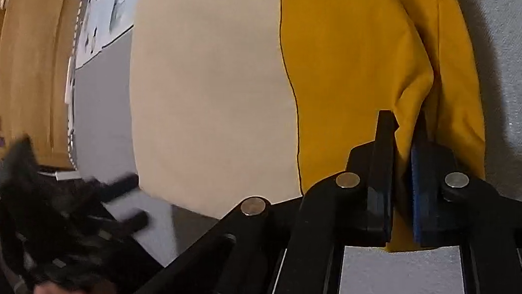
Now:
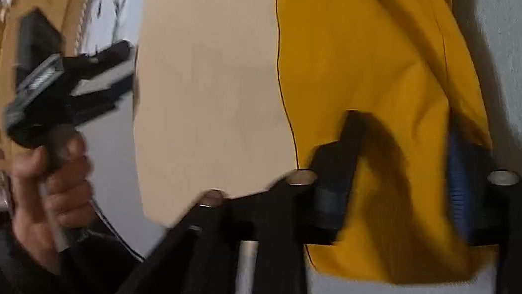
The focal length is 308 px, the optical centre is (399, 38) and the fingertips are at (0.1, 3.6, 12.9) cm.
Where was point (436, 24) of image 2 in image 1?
out of view
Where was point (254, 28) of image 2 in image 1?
out of view
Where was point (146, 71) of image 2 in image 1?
[145, 51]
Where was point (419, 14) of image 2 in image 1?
out of view
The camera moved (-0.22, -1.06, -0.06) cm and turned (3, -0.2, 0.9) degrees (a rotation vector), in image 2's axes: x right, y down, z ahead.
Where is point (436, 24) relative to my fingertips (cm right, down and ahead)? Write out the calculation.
In image 1: out of view, so can't triangulate
Estimated depth ≈ 14.6 cm
Right of the camera = (x - centre x) · depth / focal length = (436 - 399) · 14.6 / 308 = 1.8 cm
Down from the camera = (y - centre y) · depth / focal length = (24 - 38) · 14.6 / 308 = -0.7 cm
Offset = (right, down, depth) - fingertips = (1.8, -0.7, 14.6) - (0.1, 3.6, 12.9) = (1.7, -4.3, 1.7) cm
Would the fingertips close on that exact spot? no
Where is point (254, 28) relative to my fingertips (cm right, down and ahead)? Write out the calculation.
In image 1: out of view, so can't triangulate
Estimated depth ≈ 16.8 cm
Right of the camera ≈ -8.6 cm
Down from the camera ≈ -0.6 cm
Offset = (right, down, depth) - fingertips = (-8.6, -0.6, 16.8) - (0.1, 3.6, 12.9) = (-8.7, -4.2, 3.9) cm
Would the fingertips close on that exact spot? no
